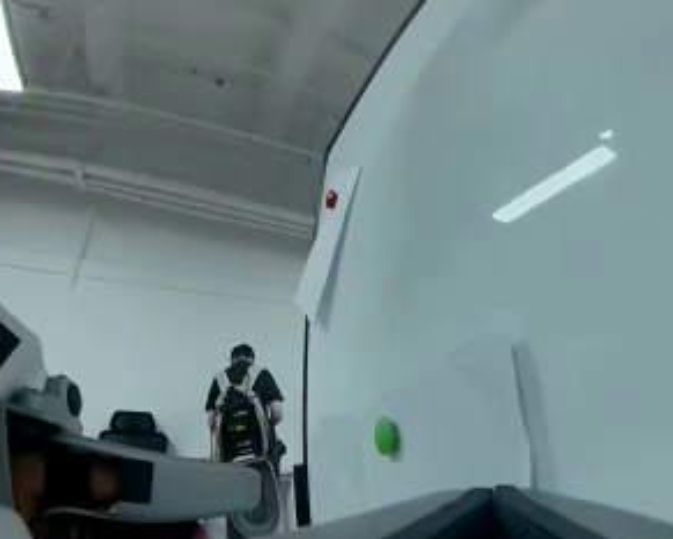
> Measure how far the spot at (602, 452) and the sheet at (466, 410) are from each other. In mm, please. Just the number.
87
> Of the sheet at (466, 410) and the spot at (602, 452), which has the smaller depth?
spot at (602, 452)
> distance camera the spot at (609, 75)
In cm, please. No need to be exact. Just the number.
11
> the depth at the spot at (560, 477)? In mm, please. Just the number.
104
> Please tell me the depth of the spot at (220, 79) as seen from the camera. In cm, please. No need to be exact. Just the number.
311
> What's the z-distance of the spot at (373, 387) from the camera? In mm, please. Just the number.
301
